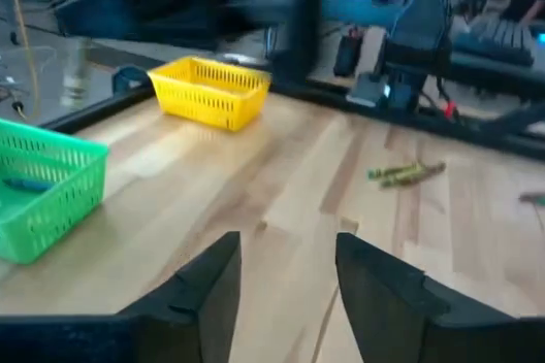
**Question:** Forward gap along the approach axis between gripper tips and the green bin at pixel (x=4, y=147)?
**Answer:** 8.7 in.

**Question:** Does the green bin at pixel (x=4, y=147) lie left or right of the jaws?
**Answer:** Left.

